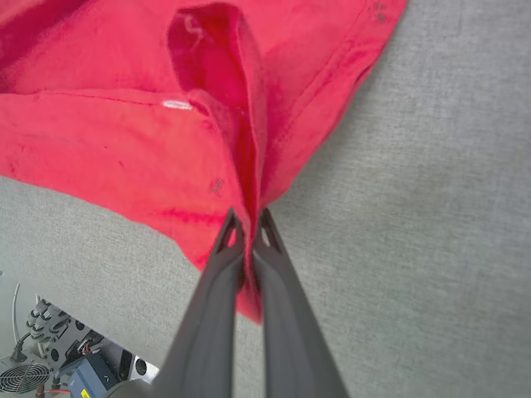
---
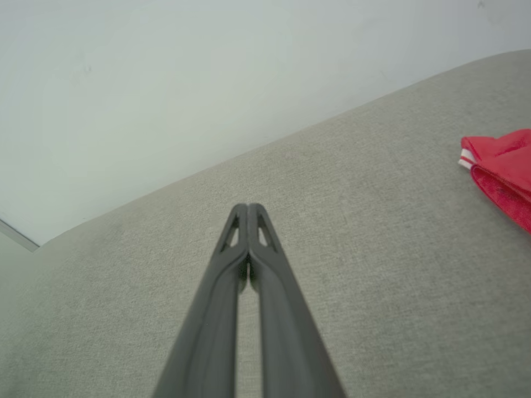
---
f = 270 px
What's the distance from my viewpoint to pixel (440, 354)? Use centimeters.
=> 16.7
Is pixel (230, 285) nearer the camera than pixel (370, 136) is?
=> yes
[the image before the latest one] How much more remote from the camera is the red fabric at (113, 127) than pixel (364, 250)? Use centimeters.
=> 3.0
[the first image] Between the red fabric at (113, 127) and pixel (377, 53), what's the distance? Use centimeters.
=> 16.6
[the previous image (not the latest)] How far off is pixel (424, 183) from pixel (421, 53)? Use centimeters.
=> 6.5
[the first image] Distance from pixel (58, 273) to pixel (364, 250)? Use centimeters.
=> 24.7
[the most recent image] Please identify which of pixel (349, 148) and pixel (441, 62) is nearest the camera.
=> pixel (349, 148)
